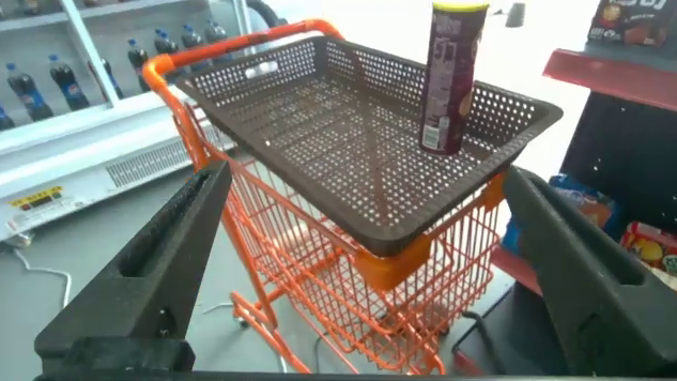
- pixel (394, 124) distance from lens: 22.6 inches.
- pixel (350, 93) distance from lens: 25.3 inches.
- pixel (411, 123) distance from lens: 22.7 inches.
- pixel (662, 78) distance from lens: 16.3 inches.
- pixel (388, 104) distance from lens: 24.1 inches.
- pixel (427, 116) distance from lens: 19.0 inches.
